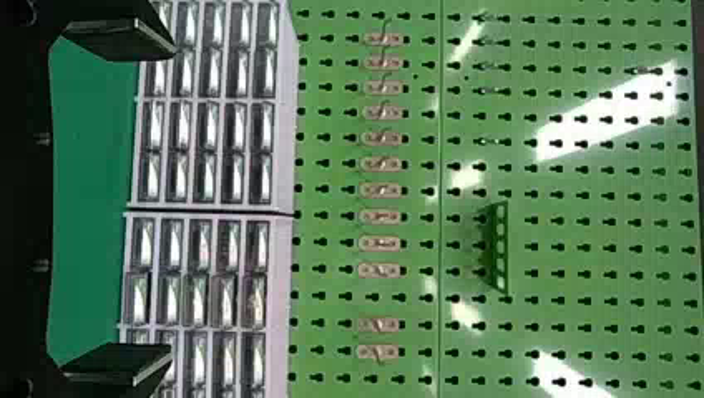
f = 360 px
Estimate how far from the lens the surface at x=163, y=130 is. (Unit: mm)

I'd say 532 mm.

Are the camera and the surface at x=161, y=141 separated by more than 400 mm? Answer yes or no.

yes

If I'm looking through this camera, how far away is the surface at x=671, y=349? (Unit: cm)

Roughly 65.5 cm from the viewpoint.

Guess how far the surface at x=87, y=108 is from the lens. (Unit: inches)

About 17.7 in.

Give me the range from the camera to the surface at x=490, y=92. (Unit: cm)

69.4 cm or so.

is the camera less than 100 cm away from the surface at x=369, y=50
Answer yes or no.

yes

